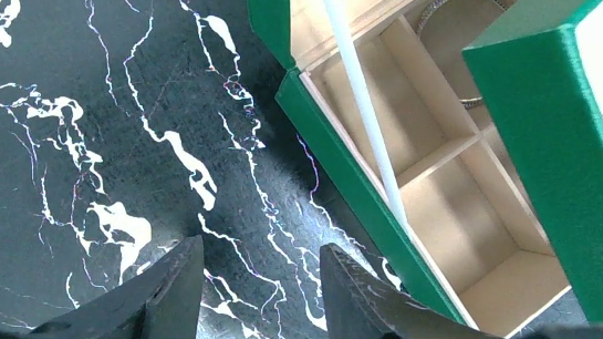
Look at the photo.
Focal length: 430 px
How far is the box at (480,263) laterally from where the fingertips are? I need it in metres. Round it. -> right by 0.13
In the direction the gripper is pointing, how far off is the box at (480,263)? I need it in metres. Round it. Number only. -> 0.06
